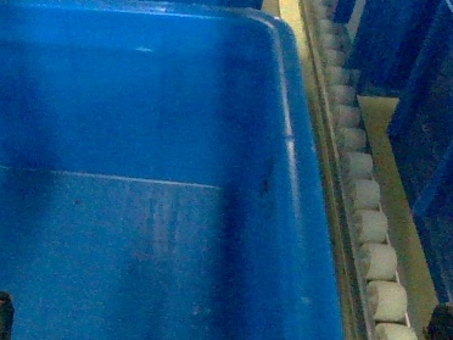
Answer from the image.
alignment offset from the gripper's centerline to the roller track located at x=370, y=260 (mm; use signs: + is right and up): (+154, -176)
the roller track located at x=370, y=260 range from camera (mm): 398
